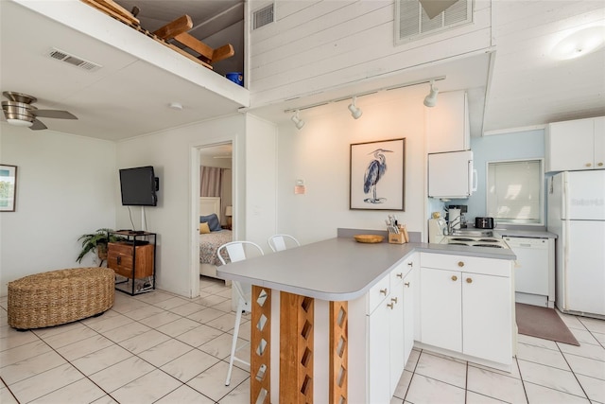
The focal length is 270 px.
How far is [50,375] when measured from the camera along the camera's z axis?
6.86 feet

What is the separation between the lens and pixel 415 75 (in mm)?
2221

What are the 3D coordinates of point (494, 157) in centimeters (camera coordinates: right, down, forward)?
(295, -68, 418)

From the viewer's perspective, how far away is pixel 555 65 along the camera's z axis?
2426mm

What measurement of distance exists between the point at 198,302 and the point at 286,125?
2624 mm

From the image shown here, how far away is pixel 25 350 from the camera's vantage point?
8.00 feet

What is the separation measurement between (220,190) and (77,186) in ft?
10.1

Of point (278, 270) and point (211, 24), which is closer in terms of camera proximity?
point (278, 270)

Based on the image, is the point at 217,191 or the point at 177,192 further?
the point at 217,191

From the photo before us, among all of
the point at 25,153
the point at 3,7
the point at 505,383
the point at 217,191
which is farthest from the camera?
the point at 217,191

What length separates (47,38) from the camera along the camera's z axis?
6.01ft

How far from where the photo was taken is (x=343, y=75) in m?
2.44

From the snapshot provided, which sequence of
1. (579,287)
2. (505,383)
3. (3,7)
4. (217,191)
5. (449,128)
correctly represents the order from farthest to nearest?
(217,191) → (579,287) → (449,128) → (505,383) → (3,7)

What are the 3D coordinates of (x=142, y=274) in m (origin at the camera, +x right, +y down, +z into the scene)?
(-2.32, 1.06, 3.95)

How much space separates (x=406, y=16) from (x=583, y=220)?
3.07 metres

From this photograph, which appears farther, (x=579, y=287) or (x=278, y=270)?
(x=579, y=287)

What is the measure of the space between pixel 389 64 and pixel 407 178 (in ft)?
3.59

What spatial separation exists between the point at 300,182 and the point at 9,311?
11.0 feet

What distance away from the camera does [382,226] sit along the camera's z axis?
2912 millimetres

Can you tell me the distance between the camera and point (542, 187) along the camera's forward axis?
390cm

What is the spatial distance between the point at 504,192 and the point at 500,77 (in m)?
2.26

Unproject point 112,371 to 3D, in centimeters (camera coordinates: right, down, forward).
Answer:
(-149, 133, 214)

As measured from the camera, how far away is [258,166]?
340 centimetres
